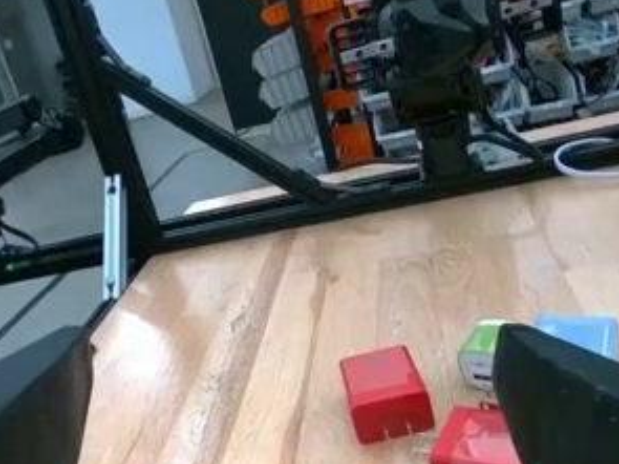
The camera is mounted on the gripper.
**Question:** Would a 3 centimeters slot accommodate the red plug block at pixel (382, 383) widthwise? Yes or no?
**Answer:** No

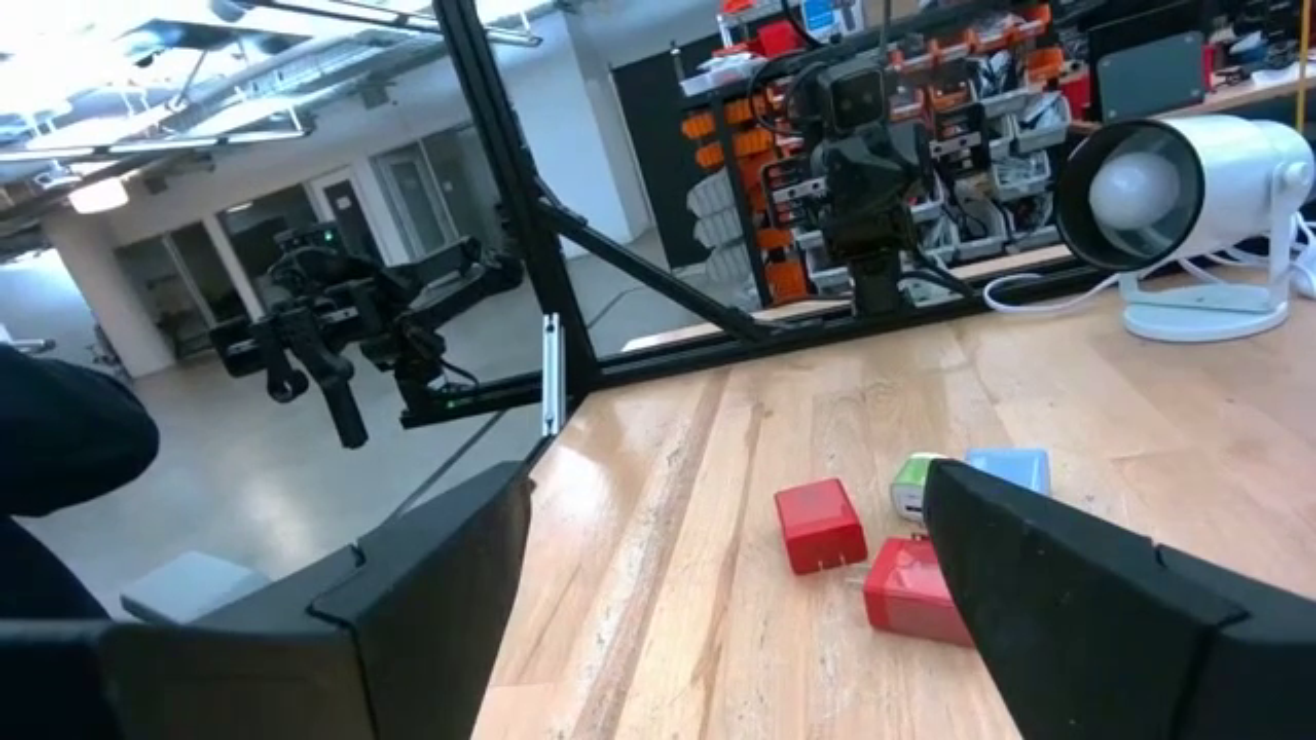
**Question:** Would a 2 centimeters slot accommodate the red block at pixel (815, 512) widthwise? Yes or no?
**Answer:** No

